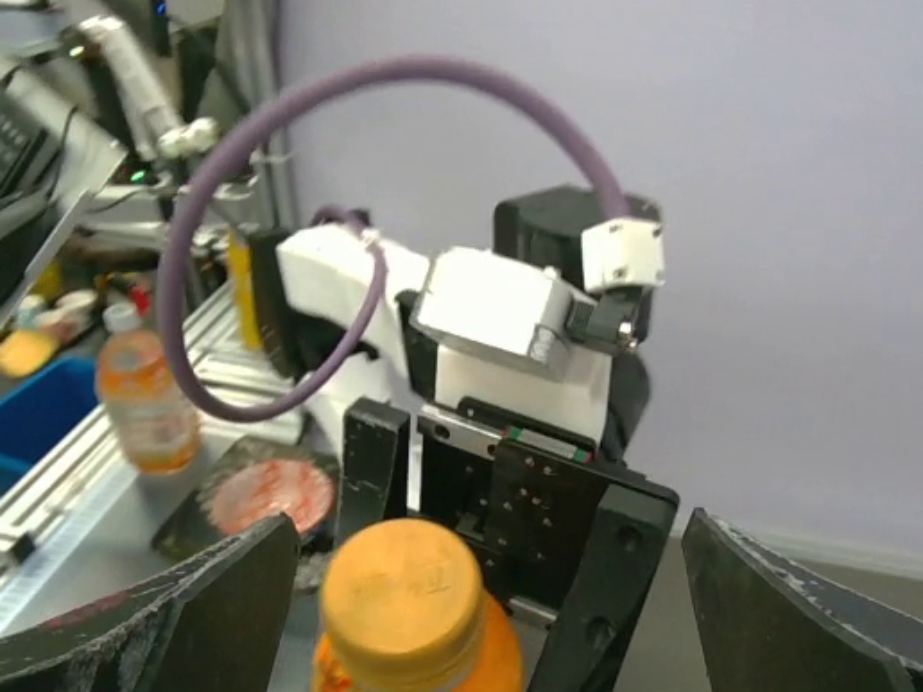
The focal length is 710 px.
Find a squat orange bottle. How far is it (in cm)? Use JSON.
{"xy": [414, 691], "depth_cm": 17.4}
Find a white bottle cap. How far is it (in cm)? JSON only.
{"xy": [120, 318], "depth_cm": 73.7}
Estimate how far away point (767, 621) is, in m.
0.106
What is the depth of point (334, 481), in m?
0.762
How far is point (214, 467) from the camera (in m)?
0.780
